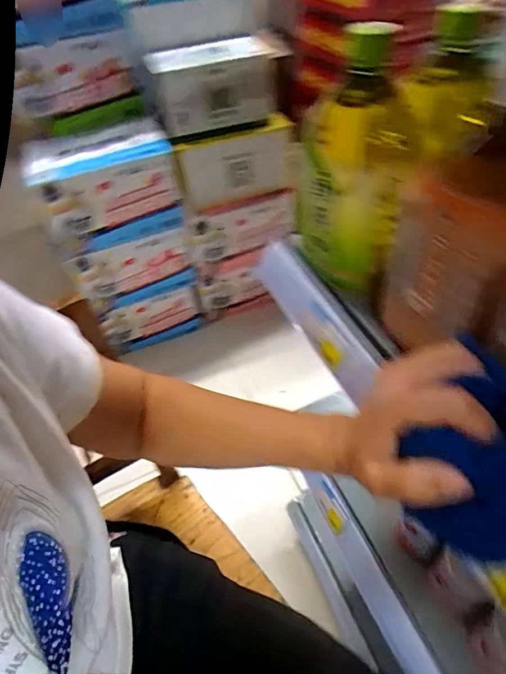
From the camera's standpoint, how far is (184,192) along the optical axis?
1.215 metres

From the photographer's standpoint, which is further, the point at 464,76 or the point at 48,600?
the point at 464,76

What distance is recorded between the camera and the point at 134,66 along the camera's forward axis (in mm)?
1142

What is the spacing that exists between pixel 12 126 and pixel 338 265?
1102mm

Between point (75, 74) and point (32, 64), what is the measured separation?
10.0 cm

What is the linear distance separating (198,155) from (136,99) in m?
0.277

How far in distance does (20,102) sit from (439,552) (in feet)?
4.346

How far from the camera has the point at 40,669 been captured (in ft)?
0.774

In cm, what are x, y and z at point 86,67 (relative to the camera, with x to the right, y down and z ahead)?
(-41.2, -66.9, 105.9)

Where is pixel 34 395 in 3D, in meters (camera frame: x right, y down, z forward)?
(-0.137, 0.037, 0.268)

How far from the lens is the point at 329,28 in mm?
1281

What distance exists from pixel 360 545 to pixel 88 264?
1.039 metres

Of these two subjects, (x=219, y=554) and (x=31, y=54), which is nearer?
(x=219, y=554)

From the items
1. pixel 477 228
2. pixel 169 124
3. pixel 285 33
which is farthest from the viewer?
pixel 285 33

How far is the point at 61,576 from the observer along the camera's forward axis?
0.909ft

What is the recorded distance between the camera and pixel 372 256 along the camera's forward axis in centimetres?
36.6

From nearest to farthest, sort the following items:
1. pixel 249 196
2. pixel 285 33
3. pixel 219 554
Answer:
pixel 219 554 → pixel 249 196 → pixel 285 33

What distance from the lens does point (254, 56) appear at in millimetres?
1104

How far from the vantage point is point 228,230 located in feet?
4.511

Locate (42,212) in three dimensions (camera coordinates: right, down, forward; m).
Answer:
(-0.566, -0.336, 1.147)

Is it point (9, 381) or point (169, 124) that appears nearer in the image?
point (9, 381)

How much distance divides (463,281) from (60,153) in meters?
1.152

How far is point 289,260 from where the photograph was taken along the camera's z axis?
0.446 metres
